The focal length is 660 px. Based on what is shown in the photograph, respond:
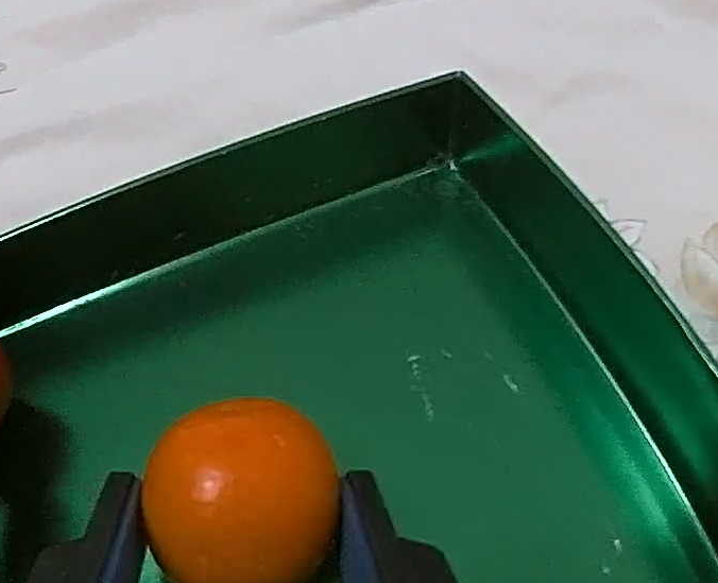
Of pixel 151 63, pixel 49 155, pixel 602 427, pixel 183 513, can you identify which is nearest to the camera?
pixel 183 513

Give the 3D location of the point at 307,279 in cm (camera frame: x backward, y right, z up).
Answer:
(-17.2, -1.4, 0.3)

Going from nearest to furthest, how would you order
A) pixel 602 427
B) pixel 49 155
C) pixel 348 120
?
1. pixel 602 427
2. pixel 348 120
3. pixel 49 155

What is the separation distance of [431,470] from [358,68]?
0.134 meters

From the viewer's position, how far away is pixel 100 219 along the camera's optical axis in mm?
156

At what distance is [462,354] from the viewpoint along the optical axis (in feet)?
0.522

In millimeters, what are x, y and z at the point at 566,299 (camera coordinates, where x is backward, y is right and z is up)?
(-164, 54, -2)

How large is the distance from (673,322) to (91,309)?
0.477ft

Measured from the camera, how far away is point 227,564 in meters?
0.099

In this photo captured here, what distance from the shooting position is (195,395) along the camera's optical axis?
153 mm

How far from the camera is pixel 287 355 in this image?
159 mm

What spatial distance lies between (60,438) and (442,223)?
117 mm

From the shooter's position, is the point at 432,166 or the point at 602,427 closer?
the point at 602,427

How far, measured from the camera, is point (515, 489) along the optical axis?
0.139 metres

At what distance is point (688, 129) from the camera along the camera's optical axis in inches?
7.47

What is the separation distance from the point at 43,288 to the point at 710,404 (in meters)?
0.166

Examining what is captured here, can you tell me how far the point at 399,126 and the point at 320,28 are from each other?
0.227 ft

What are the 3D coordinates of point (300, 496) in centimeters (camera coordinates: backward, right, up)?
(-10.4, -0.9, -3.4)

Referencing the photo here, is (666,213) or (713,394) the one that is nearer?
(713,394)

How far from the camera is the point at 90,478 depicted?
140 mm

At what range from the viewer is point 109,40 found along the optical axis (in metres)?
0.224

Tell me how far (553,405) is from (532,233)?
4.6 cm

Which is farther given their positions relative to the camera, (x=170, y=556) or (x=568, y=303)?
(x=568, y=303)
